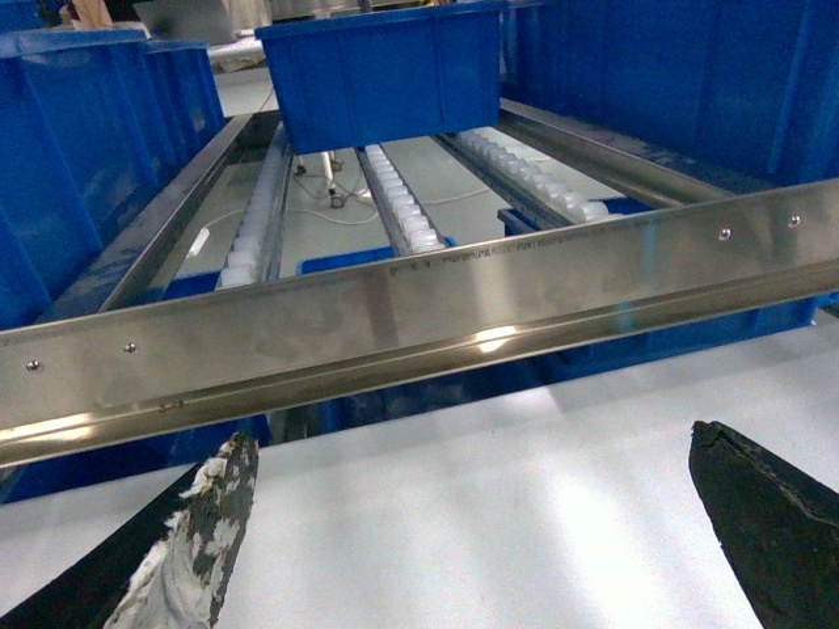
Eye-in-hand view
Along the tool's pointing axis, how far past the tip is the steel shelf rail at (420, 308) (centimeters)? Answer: around 23.3 centimeters
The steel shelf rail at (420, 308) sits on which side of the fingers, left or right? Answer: left
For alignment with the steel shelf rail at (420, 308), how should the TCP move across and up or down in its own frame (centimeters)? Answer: left: 1.5 centimeters / down: 9.9 centimeters
